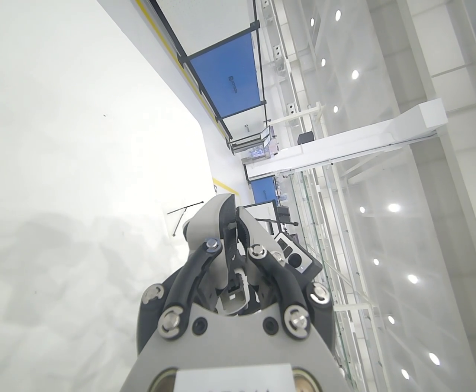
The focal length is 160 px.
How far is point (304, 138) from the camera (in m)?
3.162
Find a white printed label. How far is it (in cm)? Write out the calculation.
Location: (261, 377)
Edges: (176, 377), (292, 377)
Size in the image = 292 − 176 = 116 px
Real size ≈ 3.3 cm
Distance from the camera = focal length × real size / size in the image = 160 × 3.3 / 116 = 4.6 cm
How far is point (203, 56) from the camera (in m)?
1.494
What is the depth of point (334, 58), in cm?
329.2
